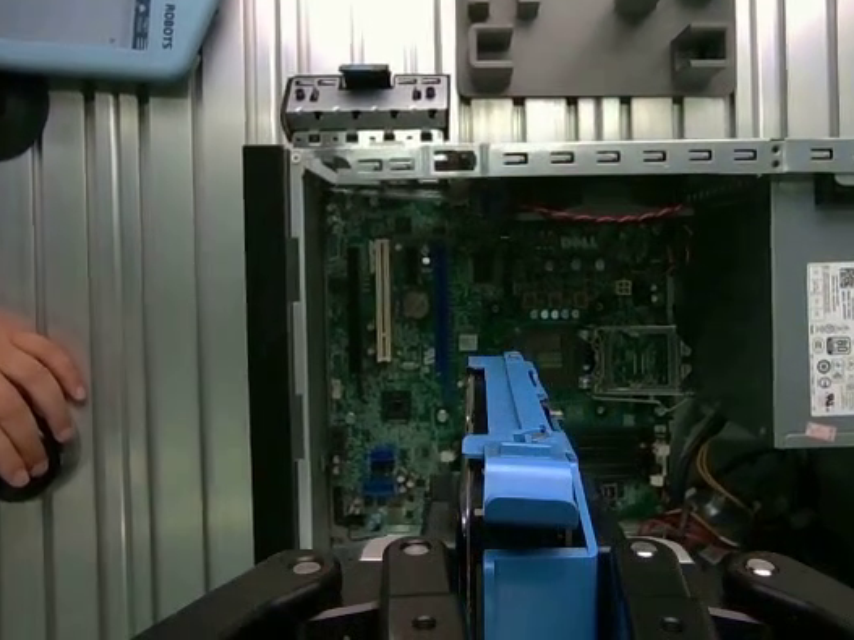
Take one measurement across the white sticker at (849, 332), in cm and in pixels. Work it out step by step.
Real span: about 7.7 cm
Endpoints: (848, 263), (852, 415)
Span in the image = sqrt((852 - 848)^2 + (415 - 263)^2) = 152 px
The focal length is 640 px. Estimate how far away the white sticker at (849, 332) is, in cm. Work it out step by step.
Depth = focal length * real span / span in the image = 640 * 7.7 / 152 = 32.4 cm
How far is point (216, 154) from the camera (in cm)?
46.9
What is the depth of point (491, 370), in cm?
22.8
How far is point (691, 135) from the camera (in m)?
0.475
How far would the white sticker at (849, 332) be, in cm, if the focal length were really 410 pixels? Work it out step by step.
Depth = focal length * real span / span in the image = 410 * 7.7 / 152 = 20.8 cm
